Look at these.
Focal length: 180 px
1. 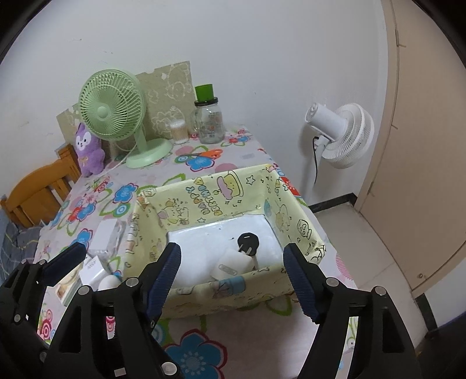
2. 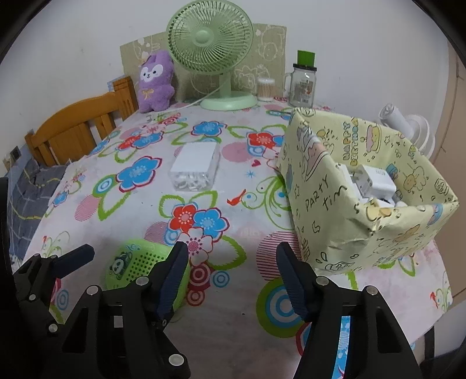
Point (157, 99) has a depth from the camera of 466 mm.
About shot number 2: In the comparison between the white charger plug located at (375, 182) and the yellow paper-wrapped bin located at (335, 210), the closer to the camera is the yellow paper-wrapped bin.
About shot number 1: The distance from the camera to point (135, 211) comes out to 205 mm.
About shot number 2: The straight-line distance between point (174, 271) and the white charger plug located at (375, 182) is 247 mm.
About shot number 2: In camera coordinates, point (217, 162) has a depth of 264 mm.
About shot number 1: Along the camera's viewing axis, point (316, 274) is 78 mm out.
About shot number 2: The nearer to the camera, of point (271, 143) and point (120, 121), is point (271, 143).
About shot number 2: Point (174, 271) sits 91 mm from the camera.
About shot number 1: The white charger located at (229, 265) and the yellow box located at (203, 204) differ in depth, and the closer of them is the white charger.
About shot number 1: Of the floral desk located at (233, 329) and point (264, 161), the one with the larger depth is point (264, 161).
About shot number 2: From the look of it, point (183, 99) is 567 mm from the camera.
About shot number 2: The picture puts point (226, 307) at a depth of 133 mm.
